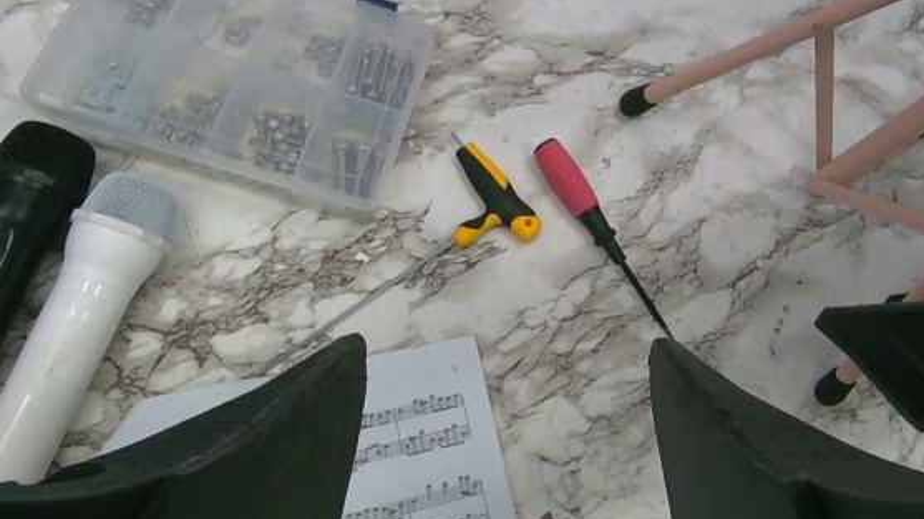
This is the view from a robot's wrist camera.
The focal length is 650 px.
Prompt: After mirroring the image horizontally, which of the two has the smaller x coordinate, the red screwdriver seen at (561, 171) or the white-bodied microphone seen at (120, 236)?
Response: the red screwdriver

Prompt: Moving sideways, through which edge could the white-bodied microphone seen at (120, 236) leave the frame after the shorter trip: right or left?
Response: left

